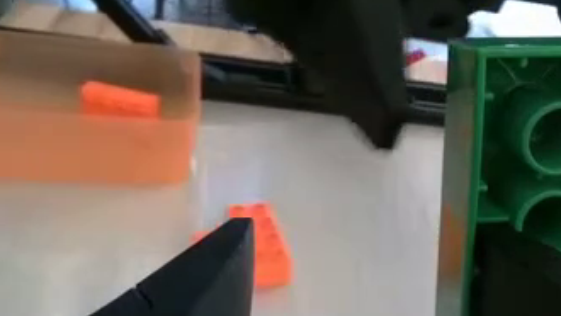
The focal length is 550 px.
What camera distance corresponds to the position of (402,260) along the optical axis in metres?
0.42

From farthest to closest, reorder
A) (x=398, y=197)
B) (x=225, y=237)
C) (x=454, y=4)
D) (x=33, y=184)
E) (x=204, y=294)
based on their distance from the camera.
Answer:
(x=398, y=197)
(x=33, y=184)
(x=454, y=4)
(x=225, y=237)
(x=204, y=294)

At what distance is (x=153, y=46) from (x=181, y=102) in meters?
0.06

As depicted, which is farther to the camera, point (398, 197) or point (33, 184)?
point (398, 197)

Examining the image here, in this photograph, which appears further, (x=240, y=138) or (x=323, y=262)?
(x=240, y=138)

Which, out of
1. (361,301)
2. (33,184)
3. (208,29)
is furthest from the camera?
(208,29)

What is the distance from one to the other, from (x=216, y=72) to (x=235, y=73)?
19 mm

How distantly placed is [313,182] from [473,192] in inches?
15.39

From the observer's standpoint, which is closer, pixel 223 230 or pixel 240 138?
pixel 223 230

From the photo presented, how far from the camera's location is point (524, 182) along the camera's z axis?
100 millimetres

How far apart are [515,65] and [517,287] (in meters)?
0.04

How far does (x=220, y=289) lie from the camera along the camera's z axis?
0.08m

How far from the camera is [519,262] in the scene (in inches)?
3.29

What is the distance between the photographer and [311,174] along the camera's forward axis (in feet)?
1.62

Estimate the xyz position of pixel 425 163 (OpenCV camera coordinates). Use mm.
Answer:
(143, 6, 534)

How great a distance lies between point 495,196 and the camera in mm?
102

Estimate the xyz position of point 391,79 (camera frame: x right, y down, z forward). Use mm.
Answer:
(22, -15, 105)

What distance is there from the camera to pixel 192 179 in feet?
1.53

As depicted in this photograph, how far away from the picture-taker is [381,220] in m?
0.45

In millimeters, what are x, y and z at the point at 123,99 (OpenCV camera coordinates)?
(-132, -50, 480)

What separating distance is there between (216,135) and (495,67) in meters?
0.44

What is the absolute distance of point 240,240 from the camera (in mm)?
94

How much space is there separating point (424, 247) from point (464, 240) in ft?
1.15
